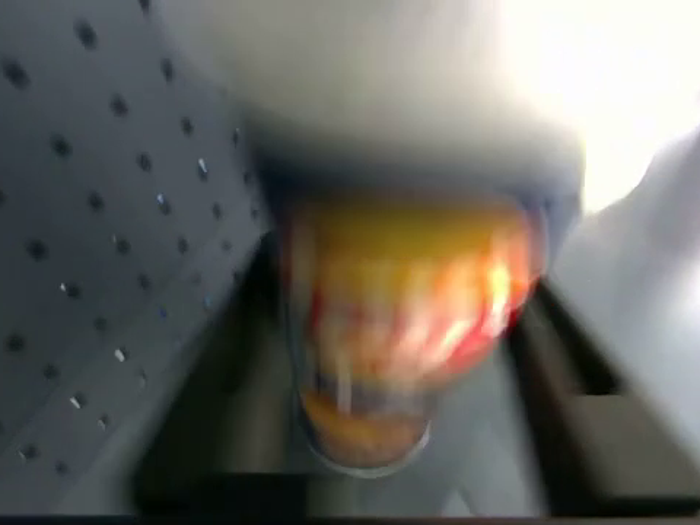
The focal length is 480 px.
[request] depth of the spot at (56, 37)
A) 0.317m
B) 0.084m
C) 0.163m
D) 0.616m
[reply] C
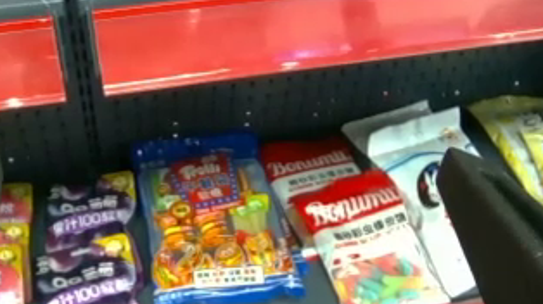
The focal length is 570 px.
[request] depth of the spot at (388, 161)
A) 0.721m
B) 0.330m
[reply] A
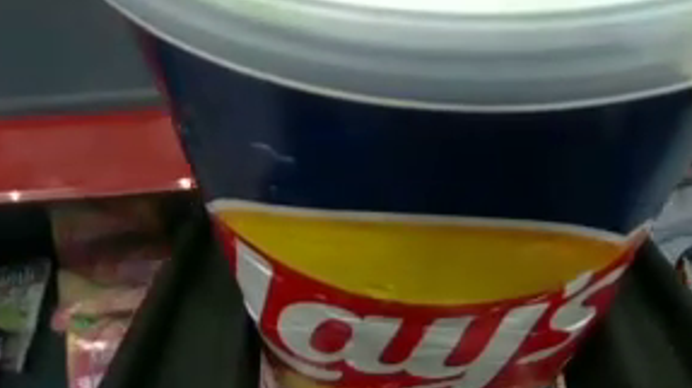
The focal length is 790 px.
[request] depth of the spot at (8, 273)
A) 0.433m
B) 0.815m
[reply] B
